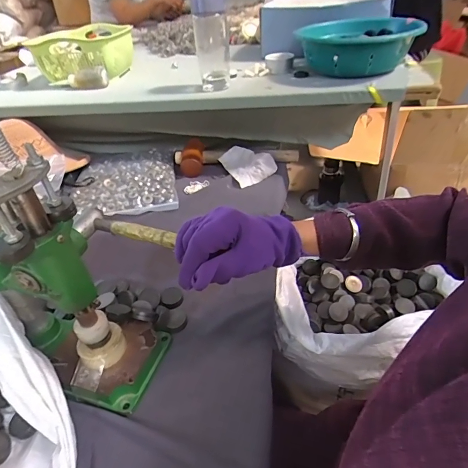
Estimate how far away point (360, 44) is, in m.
0.729
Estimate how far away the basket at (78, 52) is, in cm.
95.8
